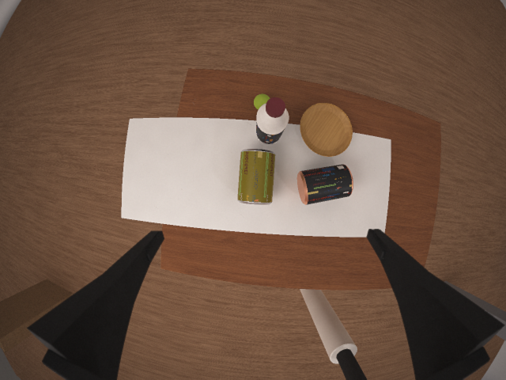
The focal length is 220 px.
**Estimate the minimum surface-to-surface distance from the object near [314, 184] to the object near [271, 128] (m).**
0.083 m

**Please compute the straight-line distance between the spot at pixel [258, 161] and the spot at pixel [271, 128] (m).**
0.085 m

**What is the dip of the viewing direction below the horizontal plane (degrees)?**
88 degrees

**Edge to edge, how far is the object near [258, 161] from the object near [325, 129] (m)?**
0.079 m

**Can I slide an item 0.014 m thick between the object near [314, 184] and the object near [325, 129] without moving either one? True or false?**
True

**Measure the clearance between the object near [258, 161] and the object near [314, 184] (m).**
0.052 m

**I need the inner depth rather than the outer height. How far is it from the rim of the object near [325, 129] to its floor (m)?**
0.011 m

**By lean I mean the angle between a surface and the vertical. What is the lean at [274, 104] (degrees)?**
90 degrees

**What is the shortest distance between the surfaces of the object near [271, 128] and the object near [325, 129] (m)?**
0.044 m

